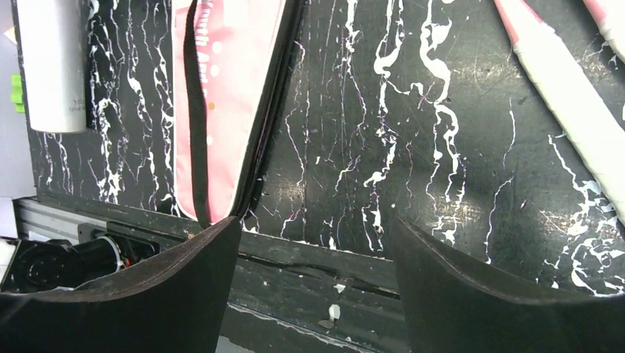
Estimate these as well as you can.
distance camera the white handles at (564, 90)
approx. 21.6 cm
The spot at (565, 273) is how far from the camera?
approx. 24.4 cm
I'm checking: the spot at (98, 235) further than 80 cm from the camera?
nope
